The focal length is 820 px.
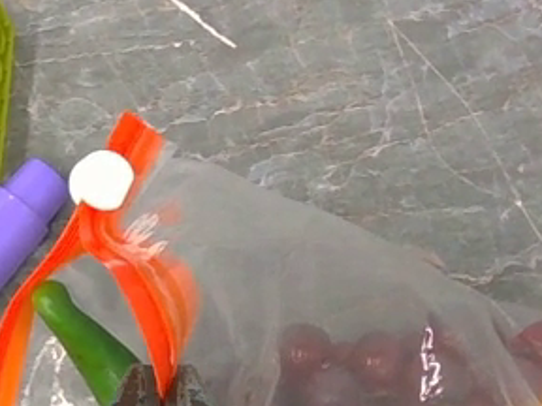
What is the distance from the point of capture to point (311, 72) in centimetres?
39.8

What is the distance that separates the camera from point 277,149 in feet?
1.258

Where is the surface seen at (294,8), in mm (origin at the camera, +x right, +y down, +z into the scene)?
(10, -93, 410)

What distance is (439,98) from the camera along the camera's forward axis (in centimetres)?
39.4

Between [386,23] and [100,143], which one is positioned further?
[386,23]

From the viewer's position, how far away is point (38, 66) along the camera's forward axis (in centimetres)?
39.8

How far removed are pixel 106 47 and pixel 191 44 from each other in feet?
0.136

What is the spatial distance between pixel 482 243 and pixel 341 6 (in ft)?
0.438

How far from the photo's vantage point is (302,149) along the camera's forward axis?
0.384m

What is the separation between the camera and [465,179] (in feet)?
1.246

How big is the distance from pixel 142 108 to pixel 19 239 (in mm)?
90

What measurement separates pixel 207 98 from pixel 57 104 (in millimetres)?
73

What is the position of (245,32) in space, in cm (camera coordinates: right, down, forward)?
(-1.4, -8.2, 40.5)

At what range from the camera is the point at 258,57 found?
15.77 inches

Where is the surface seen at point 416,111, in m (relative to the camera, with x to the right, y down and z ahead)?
(0.065, -0.041, 0.391)

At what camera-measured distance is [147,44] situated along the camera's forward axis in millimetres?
403

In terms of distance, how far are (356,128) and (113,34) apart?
0.127 metres

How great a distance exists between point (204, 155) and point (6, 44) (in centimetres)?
11.2

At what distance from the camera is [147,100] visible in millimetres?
392
